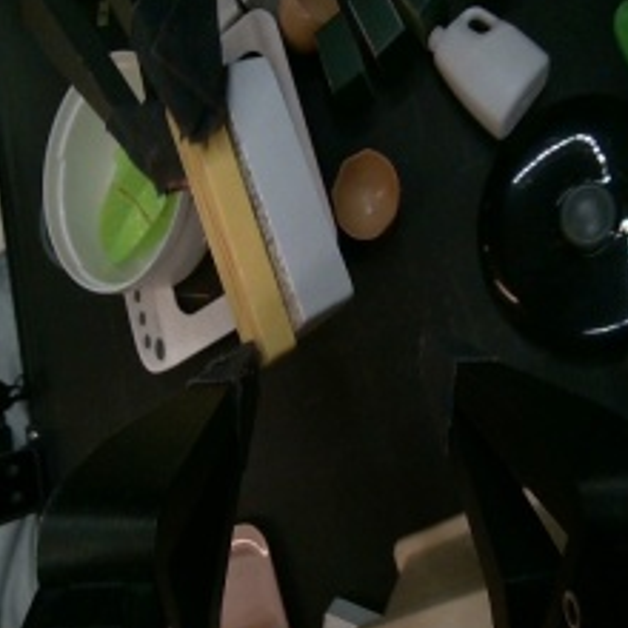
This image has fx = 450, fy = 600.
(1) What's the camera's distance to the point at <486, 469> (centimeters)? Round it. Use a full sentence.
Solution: The point at <486, 469> sits 12 cm from the camera.
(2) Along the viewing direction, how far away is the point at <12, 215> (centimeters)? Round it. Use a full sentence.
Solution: The range from the camera to the point at <12, 215> is 43 cm.
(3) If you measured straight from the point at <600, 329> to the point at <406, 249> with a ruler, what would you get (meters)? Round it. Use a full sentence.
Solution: The distance of the point at <600, 329> from the point at <406, 249> is about 0.12 m.
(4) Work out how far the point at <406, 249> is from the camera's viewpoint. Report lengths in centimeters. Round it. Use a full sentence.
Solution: The z-distance from the camera to the point at <406, 249> is 30 cm.
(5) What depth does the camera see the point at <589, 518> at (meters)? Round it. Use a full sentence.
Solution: The point at <589, 518> is at a depth of 0.07 m.
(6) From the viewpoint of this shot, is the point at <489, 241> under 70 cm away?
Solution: Yes.
